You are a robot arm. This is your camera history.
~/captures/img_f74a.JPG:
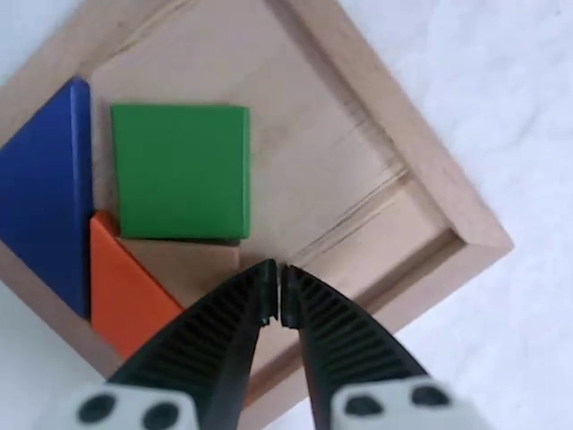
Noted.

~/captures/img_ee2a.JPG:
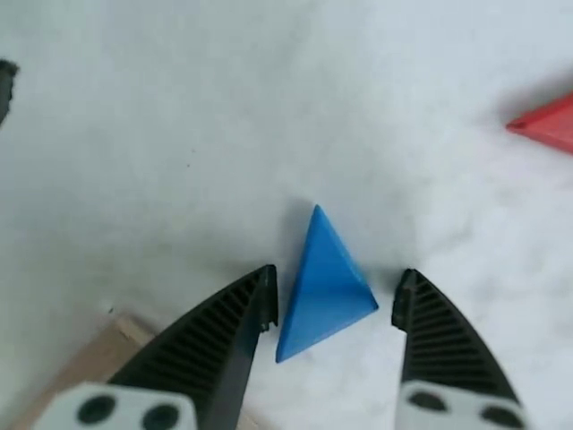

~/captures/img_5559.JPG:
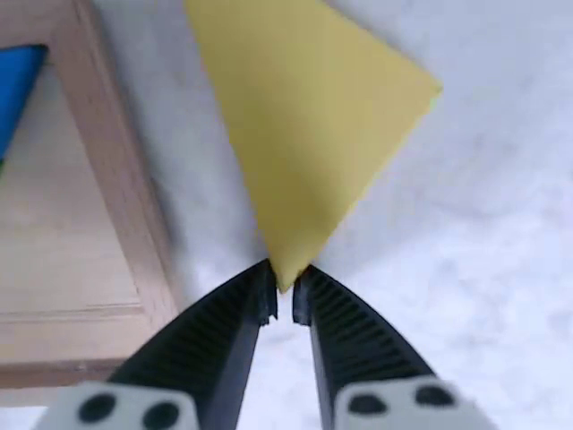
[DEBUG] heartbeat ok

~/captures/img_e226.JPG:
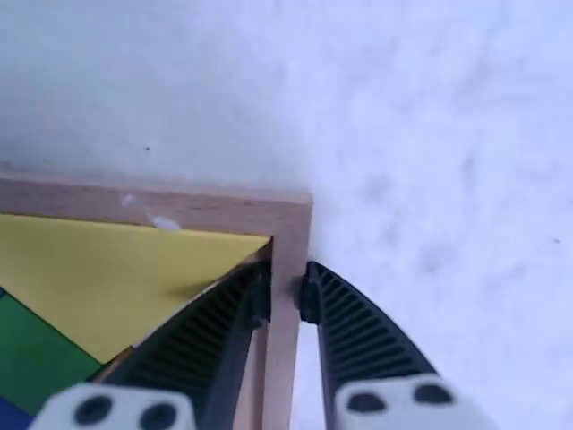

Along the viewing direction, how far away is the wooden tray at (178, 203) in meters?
0.110

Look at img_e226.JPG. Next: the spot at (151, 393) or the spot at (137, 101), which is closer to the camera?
spot at (151, 393)

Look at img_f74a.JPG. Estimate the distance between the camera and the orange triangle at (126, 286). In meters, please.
0.119

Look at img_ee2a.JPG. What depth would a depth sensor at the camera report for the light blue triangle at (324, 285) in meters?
0.115

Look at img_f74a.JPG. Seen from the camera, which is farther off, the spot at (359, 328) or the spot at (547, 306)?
spot at (547, 306)

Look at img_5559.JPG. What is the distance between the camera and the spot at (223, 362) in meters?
0.088

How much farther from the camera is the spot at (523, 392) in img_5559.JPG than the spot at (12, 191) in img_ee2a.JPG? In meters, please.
0.027

